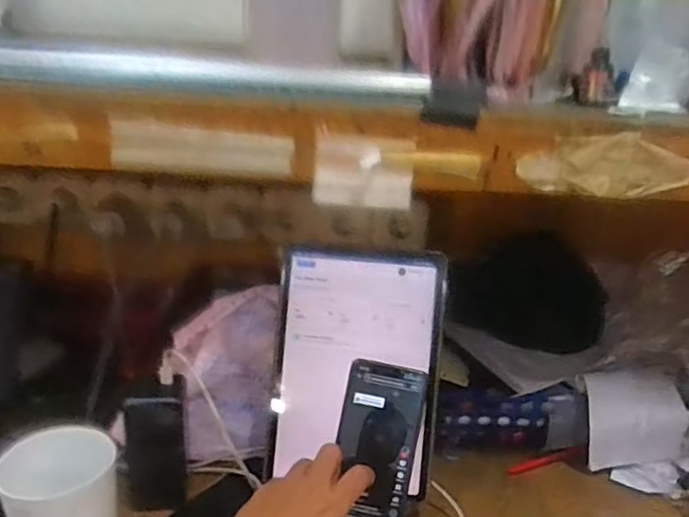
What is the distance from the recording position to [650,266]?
2.621 ft

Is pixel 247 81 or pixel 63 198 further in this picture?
pixel 63 198

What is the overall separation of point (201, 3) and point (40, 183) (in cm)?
36.7

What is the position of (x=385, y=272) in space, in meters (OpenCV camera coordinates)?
(0.043, 0.015, 0.646)

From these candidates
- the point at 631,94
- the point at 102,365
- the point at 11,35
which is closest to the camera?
the point at 631,94

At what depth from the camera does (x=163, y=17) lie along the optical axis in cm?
92.5

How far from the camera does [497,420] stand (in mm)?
724

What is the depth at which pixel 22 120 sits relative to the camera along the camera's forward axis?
528 millimetres

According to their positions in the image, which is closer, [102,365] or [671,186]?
[671,186]

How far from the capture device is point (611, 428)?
0.685 meters

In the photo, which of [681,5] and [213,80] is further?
[681,5]

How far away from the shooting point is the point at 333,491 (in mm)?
526

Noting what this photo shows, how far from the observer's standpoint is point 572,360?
755 mm

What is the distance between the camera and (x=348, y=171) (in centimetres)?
52.0

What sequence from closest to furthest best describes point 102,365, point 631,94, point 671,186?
point 671,186 < point 631,94 < point 102,365

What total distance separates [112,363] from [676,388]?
0.700 meters

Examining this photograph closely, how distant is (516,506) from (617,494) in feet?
0.408

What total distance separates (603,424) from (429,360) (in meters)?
0.227

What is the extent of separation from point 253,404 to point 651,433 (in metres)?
0.449

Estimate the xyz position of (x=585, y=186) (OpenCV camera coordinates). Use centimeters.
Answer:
(20.4, -6.0, 52.2)

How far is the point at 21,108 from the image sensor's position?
526 millimetres

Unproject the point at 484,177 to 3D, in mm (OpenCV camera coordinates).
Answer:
(118, -67, 523)

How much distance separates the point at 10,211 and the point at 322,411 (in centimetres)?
63.8
